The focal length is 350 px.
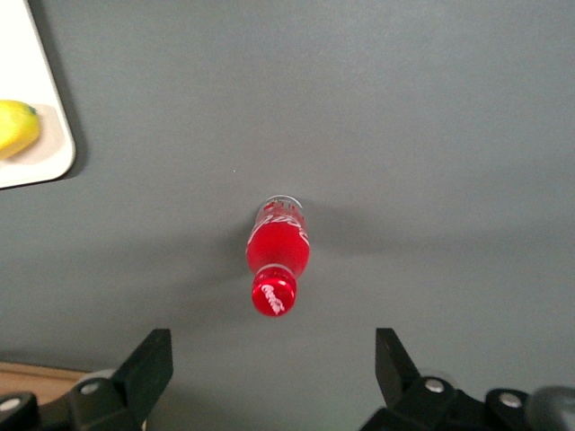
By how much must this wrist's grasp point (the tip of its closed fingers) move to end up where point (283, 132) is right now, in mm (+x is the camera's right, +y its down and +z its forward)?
(1, -141, 208)

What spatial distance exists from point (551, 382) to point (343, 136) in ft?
1.422

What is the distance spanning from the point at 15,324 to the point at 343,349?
397 millimetres

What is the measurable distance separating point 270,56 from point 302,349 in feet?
1.116

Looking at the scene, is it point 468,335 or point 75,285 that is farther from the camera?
point 468,335

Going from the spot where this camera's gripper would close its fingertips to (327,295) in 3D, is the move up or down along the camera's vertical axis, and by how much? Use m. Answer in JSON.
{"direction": "down", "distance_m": 0.042}

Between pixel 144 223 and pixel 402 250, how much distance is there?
0.965ft

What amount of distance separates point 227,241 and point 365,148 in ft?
0.601

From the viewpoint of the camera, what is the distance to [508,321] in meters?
0.432

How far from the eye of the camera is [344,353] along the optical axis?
0.435 m

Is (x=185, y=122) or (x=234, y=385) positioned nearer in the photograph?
(x=185, y=122)

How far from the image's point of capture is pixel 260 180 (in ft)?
1.231

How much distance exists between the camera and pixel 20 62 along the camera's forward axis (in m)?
0.335

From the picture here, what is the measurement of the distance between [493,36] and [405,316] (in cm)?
32.2

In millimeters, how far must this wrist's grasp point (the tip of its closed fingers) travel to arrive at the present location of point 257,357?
306

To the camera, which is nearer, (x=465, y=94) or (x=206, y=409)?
(x=465, y=94)

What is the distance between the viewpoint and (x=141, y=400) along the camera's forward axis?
11.4 centimetres

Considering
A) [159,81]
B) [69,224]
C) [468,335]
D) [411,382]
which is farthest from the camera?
[468,335]

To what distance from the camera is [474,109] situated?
363 millimetres

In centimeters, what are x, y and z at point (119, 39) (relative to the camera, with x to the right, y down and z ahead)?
(-16.7, -17.2, 33.5)

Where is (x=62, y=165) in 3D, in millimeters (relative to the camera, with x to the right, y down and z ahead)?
(-241, -53, 361)

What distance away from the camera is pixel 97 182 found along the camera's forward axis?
370 mm

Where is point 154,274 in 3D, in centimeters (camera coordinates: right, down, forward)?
(-15.8, 6.7, 39.9)

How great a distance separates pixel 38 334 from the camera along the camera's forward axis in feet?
1.359

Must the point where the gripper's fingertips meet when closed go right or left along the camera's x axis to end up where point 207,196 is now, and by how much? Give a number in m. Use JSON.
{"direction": "left", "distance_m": 0.082}

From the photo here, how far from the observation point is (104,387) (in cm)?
10.2

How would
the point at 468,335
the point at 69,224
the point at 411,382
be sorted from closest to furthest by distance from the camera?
the point at 411,382
the point at 69,224
the point at 468,335
